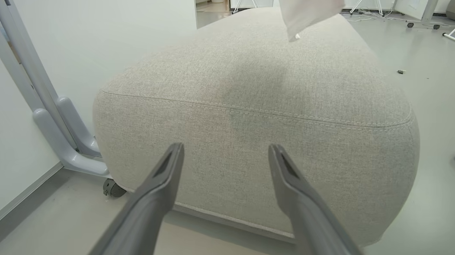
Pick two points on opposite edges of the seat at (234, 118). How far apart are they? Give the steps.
True span ~ 48.7 cm
Edges: (94, 103), (419, 139)
Span in the image = sqrt((419 - 94)**2 + (139 - 103)**2) = 327 px
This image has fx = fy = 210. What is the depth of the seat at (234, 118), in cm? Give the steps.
Depth = focal length * true span / span in the image = 210 * 48.7 / 327 = 31.3 cm
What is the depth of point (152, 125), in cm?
32.9
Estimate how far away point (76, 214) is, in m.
0.522
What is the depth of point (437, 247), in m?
0.413
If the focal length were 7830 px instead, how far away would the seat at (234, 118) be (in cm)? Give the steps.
Depth = focal length * true span / span in the image = 7830 * 48.7 / 327 = 1166.1 cm
